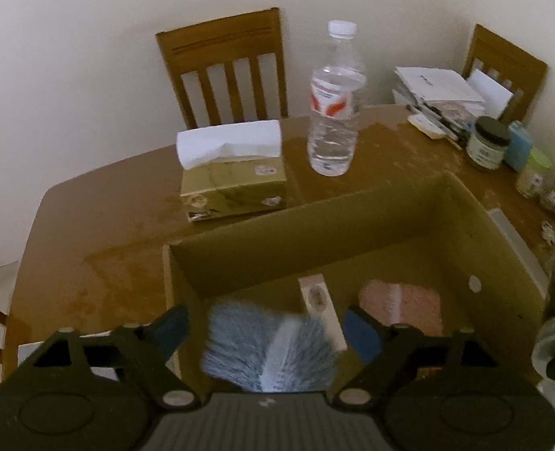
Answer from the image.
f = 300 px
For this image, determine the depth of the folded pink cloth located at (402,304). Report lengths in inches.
Around 10.3 inches.
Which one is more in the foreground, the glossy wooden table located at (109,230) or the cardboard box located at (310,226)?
The cardboard box.
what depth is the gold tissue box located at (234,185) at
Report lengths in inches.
Around 13.9 inches.
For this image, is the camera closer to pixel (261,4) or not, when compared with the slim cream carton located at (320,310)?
No.
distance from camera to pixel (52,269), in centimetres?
Around 35.6 centimetres.
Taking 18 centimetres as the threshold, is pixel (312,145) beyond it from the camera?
Yes.
